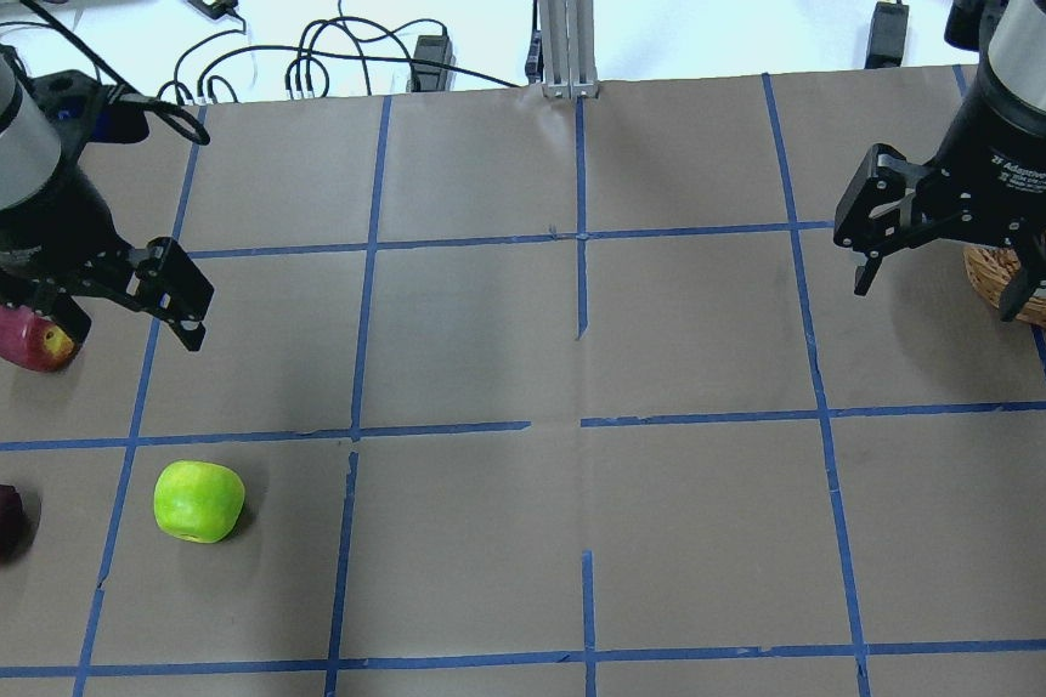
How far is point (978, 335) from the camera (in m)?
0.903
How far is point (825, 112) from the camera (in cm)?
103.8
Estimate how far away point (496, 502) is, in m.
0.853
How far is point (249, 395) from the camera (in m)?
0.921
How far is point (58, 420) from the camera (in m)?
0.917
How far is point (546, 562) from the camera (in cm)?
82.5
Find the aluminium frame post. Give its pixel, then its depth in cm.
(567, 27), 97.1 cm
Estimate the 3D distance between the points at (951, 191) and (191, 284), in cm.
49.1
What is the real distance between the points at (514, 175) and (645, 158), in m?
0.161
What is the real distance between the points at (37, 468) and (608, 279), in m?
0.646
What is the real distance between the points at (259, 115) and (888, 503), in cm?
89.5
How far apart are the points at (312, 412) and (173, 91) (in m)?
0.597
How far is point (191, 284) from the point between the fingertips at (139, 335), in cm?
8.9
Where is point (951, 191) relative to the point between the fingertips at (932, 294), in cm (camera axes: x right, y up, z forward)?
-2.9, 4.1, -9.1
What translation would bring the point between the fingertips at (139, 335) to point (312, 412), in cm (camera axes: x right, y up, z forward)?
5.5, -5.1, 25.8
